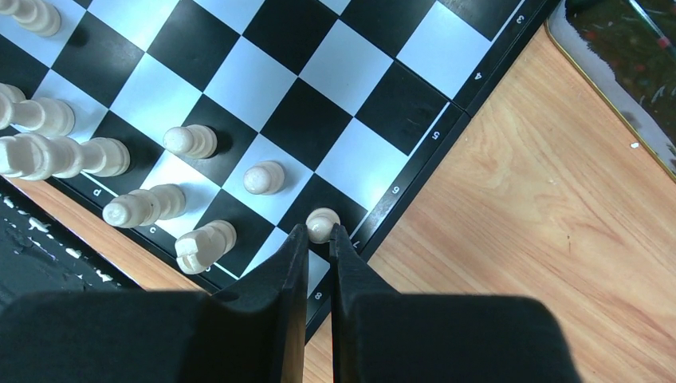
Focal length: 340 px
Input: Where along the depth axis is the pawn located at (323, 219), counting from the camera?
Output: 15.2 centimeters.
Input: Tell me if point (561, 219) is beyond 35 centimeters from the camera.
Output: No.
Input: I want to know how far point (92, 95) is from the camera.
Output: Looks like 15.6 centimeters.
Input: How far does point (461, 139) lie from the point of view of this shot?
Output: Approximately 17.6 centimeters.
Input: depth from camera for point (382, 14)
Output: Close to 15.5 centimeters.
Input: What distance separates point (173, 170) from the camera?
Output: Its depth is about 16.0 centimeters.
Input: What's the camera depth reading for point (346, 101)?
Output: Estimated at 15.8 centimeters.
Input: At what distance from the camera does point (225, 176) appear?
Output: Depth: 16.1 centimeters.
